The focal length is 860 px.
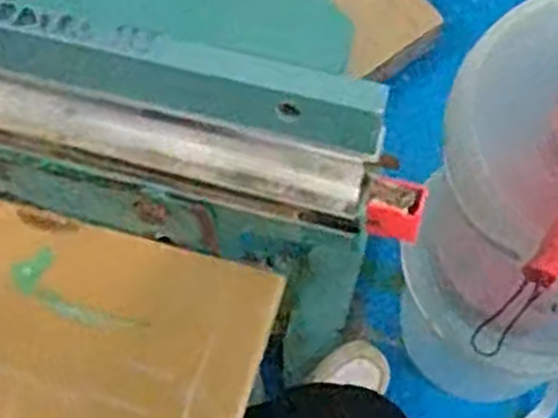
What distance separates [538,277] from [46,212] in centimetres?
34.0

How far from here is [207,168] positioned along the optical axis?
18.75 inches

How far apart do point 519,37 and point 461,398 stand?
1.847 feet

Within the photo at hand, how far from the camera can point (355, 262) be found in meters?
1.145

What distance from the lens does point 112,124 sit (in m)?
0.476

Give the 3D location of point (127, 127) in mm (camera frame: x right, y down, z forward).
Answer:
(-82, -44, 474)

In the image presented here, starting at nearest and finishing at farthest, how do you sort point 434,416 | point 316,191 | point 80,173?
point 316,191, point 80,173, point 434,416

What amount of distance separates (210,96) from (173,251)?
0.176m

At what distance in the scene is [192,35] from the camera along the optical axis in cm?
42.2

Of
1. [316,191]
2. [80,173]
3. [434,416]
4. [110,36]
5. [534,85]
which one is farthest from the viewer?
[434,416]

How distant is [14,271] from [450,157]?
14.27 inches

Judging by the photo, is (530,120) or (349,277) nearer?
(530,120)

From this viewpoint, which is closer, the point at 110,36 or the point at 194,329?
the point at 110,36

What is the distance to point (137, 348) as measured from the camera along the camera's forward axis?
54.8 centimetres

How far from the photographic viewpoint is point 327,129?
41.9cm

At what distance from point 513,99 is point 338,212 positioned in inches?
11.84

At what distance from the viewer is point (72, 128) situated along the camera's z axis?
1.581ft

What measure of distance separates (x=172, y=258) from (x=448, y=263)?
38.7 centimetres

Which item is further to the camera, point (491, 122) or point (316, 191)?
point (491, 122)

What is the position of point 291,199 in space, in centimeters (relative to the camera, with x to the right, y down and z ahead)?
(0.7, -0.5, 47.2)

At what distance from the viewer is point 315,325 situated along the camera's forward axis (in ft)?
3.803

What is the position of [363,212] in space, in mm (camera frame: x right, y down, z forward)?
(46, 2, 469)

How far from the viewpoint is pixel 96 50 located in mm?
415
